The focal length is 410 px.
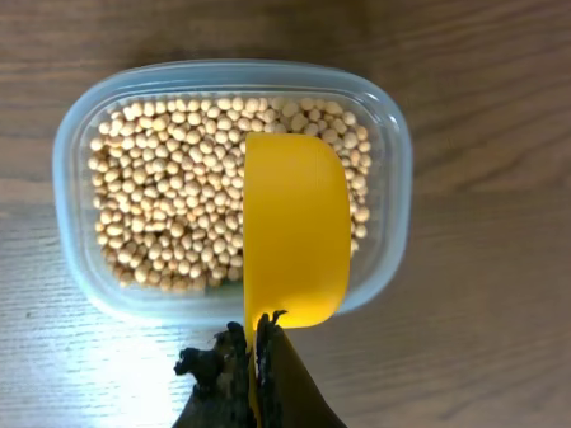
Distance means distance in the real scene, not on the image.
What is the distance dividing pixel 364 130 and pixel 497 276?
0.177 m

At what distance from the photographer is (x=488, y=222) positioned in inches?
11.75

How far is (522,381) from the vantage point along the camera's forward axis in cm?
33.8

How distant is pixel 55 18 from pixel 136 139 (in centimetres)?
9.6

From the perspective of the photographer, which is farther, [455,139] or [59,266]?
[455,139]

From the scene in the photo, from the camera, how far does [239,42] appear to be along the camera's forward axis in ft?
0.776

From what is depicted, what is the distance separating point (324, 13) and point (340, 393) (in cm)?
25.7

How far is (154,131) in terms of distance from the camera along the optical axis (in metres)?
0.190

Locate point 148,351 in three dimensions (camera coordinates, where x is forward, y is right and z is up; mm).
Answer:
(270, -93, -93)

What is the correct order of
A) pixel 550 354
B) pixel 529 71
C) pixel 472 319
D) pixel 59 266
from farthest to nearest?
pixel 550 354
pixel 472 319
pixel 529 71
pixel 59 266

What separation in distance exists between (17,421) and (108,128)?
225 millimetres

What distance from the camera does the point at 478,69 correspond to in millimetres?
270

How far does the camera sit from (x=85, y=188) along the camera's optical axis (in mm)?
178

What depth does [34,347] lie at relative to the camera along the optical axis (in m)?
0.252

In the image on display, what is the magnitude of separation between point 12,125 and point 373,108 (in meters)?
0.198

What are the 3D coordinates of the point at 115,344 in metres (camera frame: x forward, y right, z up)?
(0.264, -0.114, -0.087)

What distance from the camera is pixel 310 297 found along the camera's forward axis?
11.2 cm

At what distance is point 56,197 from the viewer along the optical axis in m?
0.168

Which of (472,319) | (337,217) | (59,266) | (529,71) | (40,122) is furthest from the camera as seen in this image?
(472,319)

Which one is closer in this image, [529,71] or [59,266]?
[59,266]

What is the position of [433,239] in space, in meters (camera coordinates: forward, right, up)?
(0.293, 0.099, -0.017)

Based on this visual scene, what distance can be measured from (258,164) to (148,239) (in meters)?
0.107

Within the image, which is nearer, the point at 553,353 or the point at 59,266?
the point at 59,266
